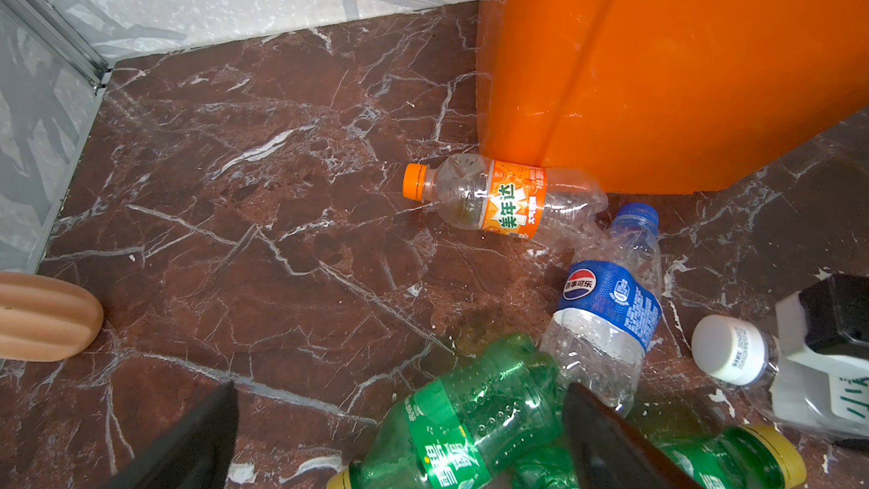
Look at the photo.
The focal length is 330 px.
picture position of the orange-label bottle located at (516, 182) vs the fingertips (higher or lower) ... Higher.
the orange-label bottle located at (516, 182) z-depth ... 0.255 m.
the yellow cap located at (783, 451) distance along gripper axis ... 0.047 m.
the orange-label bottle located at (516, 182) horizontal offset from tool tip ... Right 0.094 m.
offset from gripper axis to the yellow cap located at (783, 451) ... Right 0.220 m and down 0.107 m.
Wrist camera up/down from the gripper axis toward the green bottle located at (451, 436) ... Down.
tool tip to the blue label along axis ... 0.120 m.
